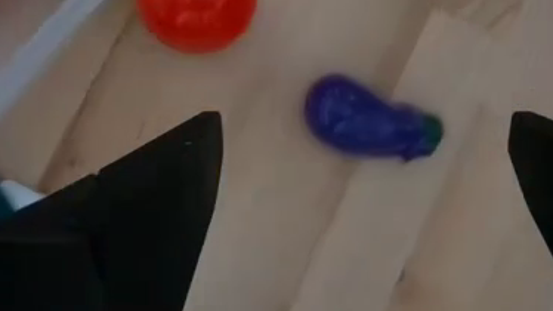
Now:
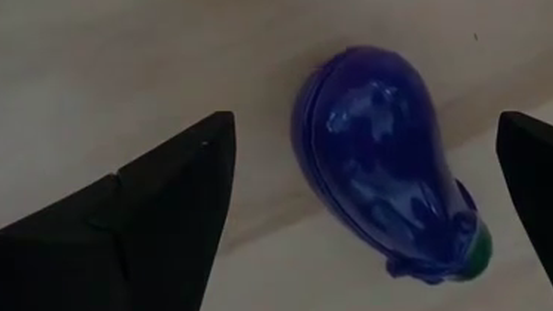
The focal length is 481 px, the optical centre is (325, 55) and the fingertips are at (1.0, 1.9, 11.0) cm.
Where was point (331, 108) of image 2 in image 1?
[320, 113]
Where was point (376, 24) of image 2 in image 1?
[317, 65]
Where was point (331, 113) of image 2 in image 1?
[321, 115]
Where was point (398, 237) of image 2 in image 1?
[391, 145]
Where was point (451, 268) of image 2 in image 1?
[425, 142]
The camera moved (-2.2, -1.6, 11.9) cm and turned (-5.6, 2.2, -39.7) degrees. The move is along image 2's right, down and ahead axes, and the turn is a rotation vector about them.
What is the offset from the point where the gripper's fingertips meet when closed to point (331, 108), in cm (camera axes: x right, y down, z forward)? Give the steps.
In image 1: (320, 113)
Lens distortion: small
With the camera's turn undone = (320, 113) rotated by (5.6, -2.2, 39.7) degrees = (283, 47)
Disparity in y = 47 − 108 = -61 px
Pixels from centre = 47 − 55 = -8 px
Depth = (focal length × move down − pixels from centre × move ahead) / disparity = (481 × (-1.6) − (-8) × 11.9) / (-61) = (-769.6 − (-95.2)) / (-61) = -674.4 / (-61) = 11.1 cm
Right of the camera = (x − centre x) × depth / focal length = (331 − 325) × 11.1 / 481 = 0.1 cm
Down from the camera = (y − centre y) × depth / focal length = (108 − 55) × 11.1 / 481 = 1.2 cm
From the fingertips = (right, down, depth) − fingertips = (0.1, 1.2, 11.1) − (1.0, 1.9, 11.0) = (-0.9, -0.7, 0.1) cm
Would the fingertips close on that exact spot? yes
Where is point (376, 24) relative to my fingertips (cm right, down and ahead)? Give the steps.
In image 1: (317, 65)
Lens distortion: small
With the camera's turn undone = (317, 65) rotated by (5.6, -2.2, 39.7) degrees = (311, 8)
Disparity in x = 311 − 376 = -65 px
Pixels from centre = 311 − 325 = -14 px
Depth = (focal length × move right − pixels from centre × move ahead) / disparity = (481 × (-2.2) − (-14) × 11.9) / (-65) = (-1058.2 − (-166.6)) / (-65) = -891.6 / (-65) = 13.7 cm
Right of the camera = (x − centre x) × depth / focal length = (376 − 325) × 13.7 / 481 = 1.5 cm
Down from the camera = (y − centre y) × depth / focal length = (24 − 55) × 13.7 / 481 = -0.9 cm
From the fingertips = (right, down, depth) − fingertips = (1.5, -0.9, 13.7) − (1.0, 1.9, 11.0) = (0.5, -2.8, 2.7) cm
Would the fingertips close on that exact spot? no
